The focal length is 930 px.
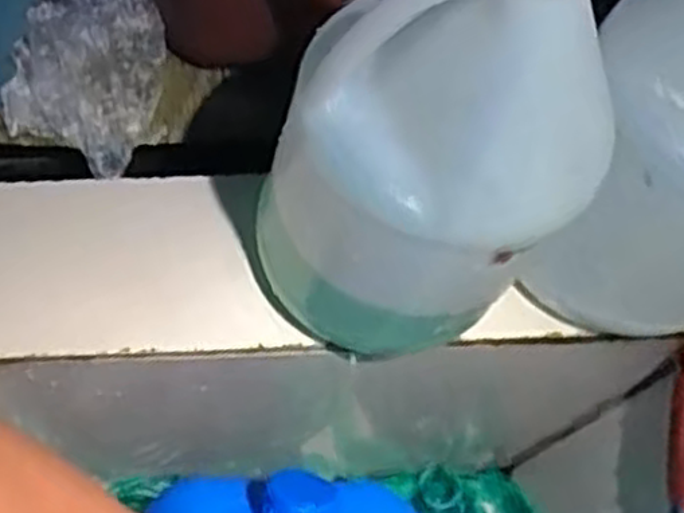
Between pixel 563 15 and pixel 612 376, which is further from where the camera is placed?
pixel 612 376

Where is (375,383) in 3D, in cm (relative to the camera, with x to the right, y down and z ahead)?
(2.7, 12.0, 93.8)

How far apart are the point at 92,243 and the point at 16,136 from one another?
0.510 ft

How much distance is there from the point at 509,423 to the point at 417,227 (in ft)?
1.703

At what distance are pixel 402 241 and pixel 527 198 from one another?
0.184 feet

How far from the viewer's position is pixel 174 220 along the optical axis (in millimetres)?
599

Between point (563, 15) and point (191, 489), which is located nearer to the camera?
point (563, 15)

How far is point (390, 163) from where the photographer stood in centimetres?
43.8

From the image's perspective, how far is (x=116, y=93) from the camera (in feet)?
2.269

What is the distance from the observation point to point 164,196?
23.78 inches

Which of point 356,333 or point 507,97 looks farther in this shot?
point 356,333

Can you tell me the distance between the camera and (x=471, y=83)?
1.353 feet

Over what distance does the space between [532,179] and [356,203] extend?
7.7cm

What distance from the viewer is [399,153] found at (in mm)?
435

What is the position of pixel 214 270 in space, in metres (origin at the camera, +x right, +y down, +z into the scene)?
(-0.081, 0.009, 0.589)

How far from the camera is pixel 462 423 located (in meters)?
0.929

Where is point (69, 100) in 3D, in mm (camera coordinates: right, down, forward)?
(-206, -119, 680)

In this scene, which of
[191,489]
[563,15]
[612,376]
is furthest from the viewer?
[612,376]

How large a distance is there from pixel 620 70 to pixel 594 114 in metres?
0.084

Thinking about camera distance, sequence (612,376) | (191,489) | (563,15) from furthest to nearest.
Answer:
(612,376) → (191,489) → (563,15)

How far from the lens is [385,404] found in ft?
3.076

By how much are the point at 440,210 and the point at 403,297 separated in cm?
7.5

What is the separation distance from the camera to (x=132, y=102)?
0.695m
